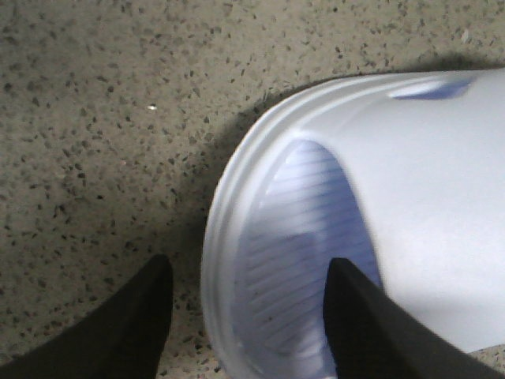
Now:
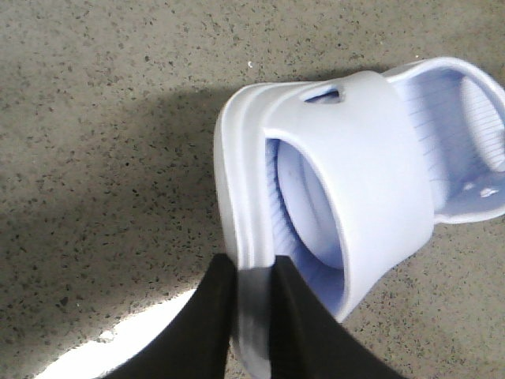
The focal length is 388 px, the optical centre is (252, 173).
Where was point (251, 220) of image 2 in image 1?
moved
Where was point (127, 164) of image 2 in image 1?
[337, 8]
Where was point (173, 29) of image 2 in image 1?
out of view
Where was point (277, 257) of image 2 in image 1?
moved
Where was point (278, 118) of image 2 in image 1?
moved
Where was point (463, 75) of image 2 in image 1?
out of view
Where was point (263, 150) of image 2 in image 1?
moved
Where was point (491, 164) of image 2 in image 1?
out of view
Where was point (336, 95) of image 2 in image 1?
moved
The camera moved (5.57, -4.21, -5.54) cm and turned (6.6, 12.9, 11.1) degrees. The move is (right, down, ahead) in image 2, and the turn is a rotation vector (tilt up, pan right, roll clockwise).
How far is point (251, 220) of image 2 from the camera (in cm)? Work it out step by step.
Match in image 1: it moved, so can't triangulate
Depth by eye ≈ 11.2 cm
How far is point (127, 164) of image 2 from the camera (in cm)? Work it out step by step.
Match in image 1: (337, 8)
Lens distortion: small
Without the rotation = (337, 8) rotated by (-6.6, -12.9, -11.1) degrees = (220, 56)
Parallax in y = 56 − 164 = -108 px
Pixels from centre = 56 − 173 = -117 px
Depth = (focal length × move down − pixels from centre × move ahead) ÷ parallax = (388 × (-4.21) − (-117) × (-5.54)) ÷ (-108) = (-1633.48 − 648.18) ÷ (-108) = -2281.66 ÷ (-108) = 21.1 cm
